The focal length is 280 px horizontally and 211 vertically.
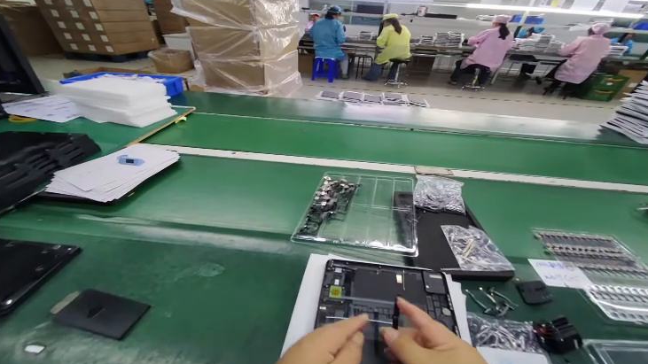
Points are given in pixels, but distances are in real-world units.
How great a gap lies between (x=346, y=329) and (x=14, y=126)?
1.213m

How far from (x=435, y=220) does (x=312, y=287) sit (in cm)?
30.4

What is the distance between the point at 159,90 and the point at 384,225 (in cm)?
97.8

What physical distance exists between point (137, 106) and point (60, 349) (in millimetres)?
832

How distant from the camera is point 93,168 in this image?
0.690 metres

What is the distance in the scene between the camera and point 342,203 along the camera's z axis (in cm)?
60.8

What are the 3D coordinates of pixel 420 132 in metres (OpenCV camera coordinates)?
(0.354, -0.242, 0.965)

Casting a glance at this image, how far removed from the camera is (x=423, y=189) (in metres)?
0.644

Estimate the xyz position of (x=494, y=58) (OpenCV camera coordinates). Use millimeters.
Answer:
(2484, -2374, 3580)

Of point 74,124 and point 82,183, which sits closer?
point 82,183

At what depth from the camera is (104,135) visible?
836mm

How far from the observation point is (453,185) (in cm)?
66.3

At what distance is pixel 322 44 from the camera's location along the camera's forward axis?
11.506 feet

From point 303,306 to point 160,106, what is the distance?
3.110ft

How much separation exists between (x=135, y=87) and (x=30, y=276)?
805 mm

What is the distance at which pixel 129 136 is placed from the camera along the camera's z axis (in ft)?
2.786

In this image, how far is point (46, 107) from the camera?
999 mm

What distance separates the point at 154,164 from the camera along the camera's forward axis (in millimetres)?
694

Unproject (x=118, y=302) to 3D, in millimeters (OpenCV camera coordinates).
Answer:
(-289, 222, 441)
